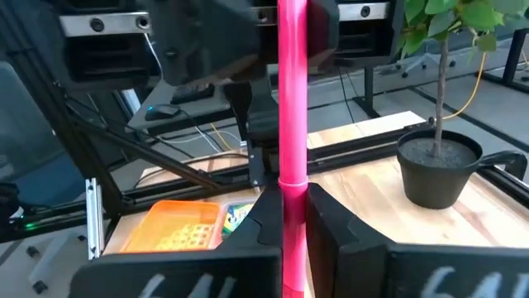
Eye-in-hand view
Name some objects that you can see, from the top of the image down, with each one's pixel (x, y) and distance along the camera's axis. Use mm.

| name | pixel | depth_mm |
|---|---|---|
| black cup | [427, 186] | 425 |
| orange plastic basket | [169, 225] | 495 |

